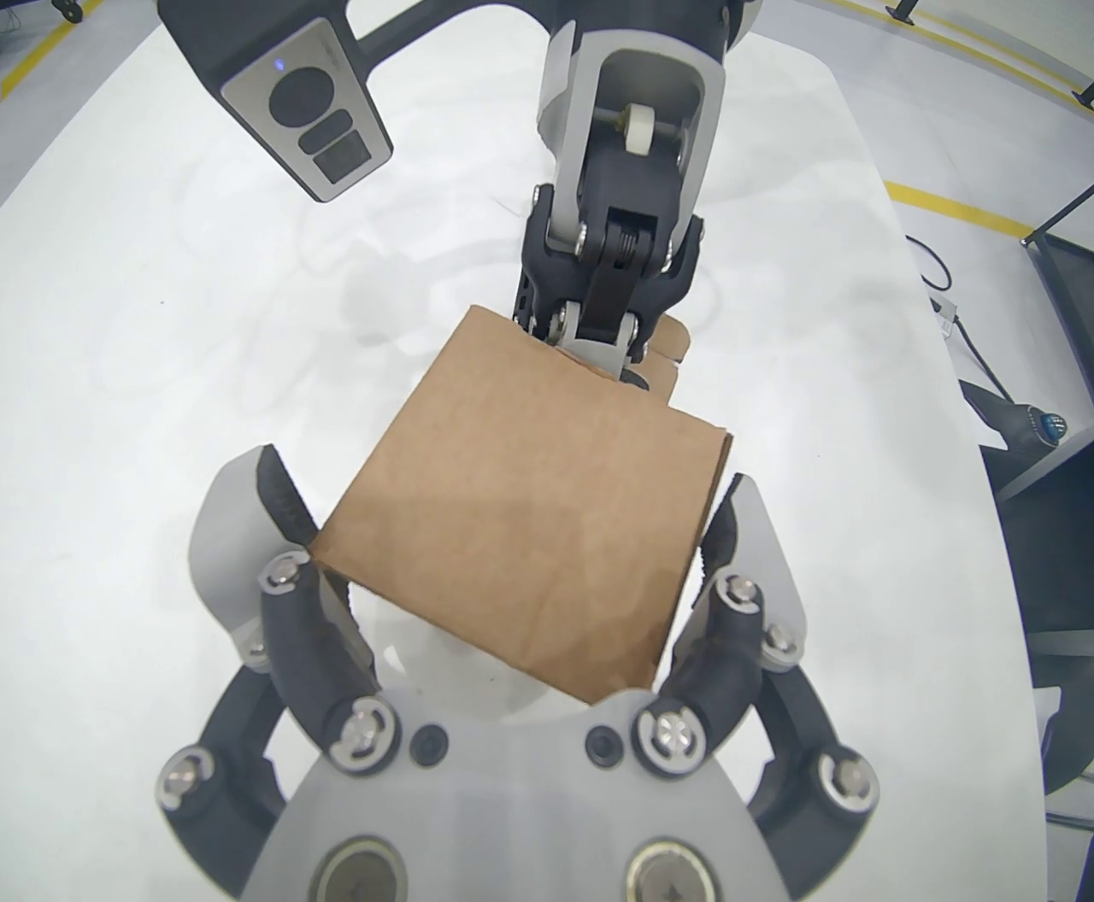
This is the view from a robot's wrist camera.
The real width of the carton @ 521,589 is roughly 8 centimetres.
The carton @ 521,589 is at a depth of 9 centimetres.
